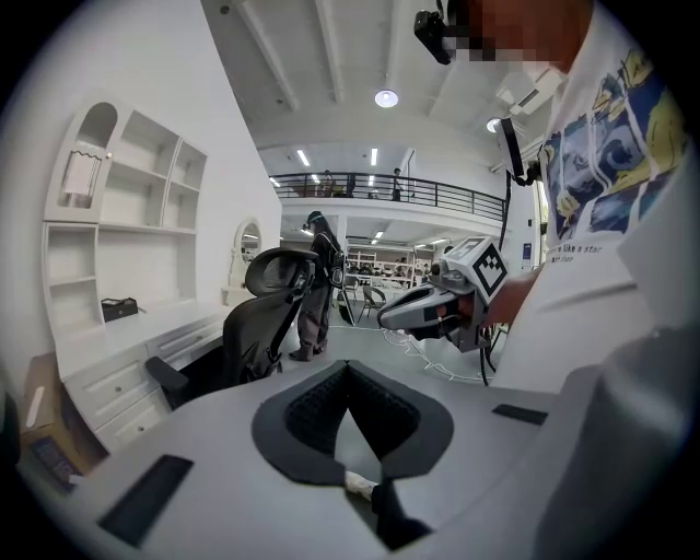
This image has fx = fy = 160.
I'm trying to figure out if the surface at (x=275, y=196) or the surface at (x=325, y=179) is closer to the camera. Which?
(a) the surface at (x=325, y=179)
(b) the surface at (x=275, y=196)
b
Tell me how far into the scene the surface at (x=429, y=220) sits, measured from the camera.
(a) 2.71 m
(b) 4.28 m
b
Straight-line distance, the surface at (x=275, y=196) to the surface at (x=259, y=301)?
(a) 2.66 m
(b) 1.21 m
a
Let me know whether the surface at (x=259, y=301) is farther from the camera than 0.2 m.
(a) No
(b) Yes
b
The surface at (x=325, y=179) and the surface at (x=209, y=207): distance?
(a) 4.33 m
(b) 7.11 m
a
